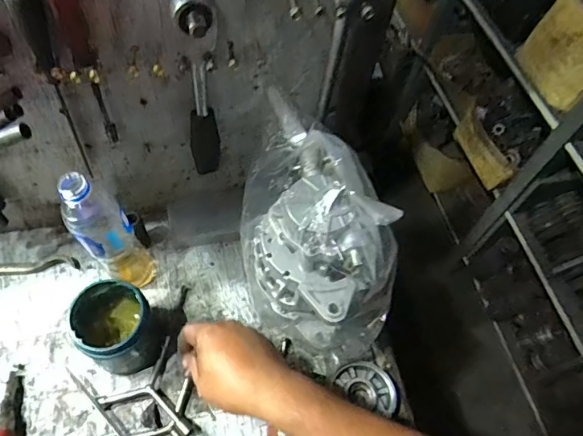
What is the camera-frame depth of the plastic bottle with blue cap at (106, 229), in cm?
56.3
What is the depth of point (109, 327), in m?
0.520
